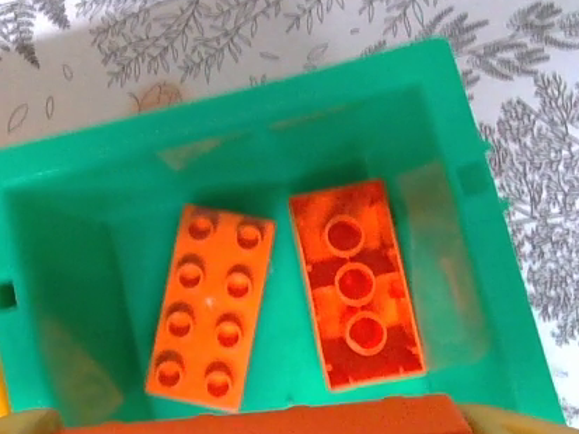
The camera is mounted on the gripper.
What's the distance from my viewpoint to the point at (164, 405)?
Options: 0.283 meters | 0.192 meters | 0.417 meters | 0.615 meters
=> 0.192 meters
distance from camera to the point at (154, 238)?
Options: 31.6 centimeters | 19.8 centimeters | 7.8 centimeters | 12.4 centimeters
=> 19.8 centimeters
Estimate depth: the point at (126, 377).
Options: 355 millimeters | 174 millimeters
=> 174 millimeters
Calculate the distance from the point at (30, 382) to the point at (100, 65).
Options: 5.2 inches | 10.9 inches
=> 5.2 inches
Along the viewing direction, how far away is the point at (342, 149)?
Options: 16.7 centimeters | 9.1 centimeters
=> 16.7 centimeters
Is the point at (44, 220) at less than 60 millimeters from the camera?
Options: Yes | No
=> No
